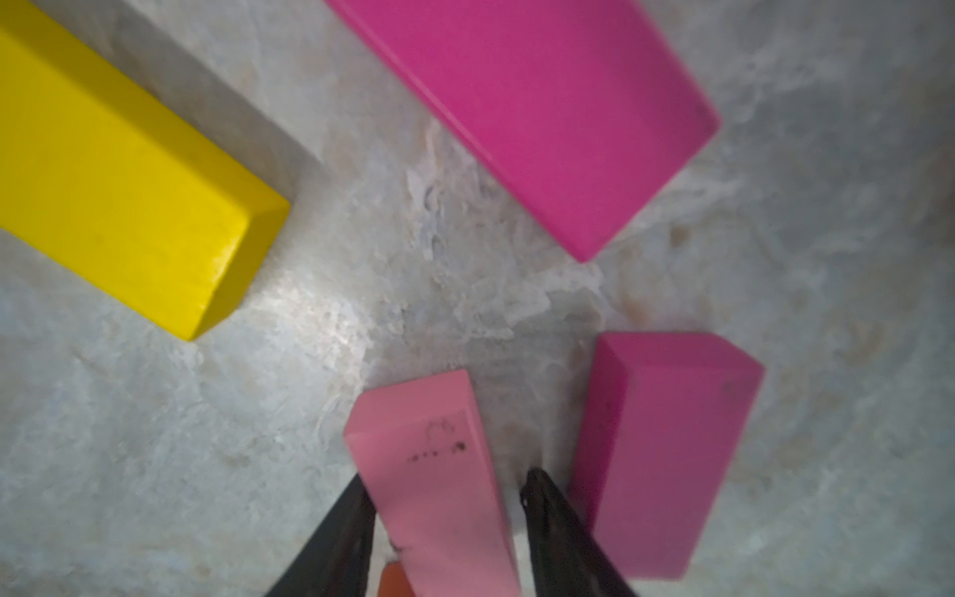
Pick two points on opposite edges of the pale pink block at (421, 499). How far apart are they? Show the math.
Real size ≈ 2.8 cm
Endpoints: (377, 511), (495, 480)
Apparent size = √((495 - 377)² + (511 - 480)²) = 122 px
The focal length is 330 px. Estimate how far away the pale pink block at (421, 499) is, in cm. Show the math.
Depth = focal length × real size / apparent size = 330 × 2.8 / 122 = 7.6 cm
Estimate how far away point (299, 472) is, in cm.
9.7
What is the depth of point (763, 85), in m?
0.07
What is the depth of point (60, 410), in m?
0.09
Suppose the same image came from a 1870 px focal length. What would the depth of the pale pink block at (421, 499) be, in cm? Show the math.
Depth = focal length × real size / apparent size = 1870 × 2.8 / 122 = 42.9 cm
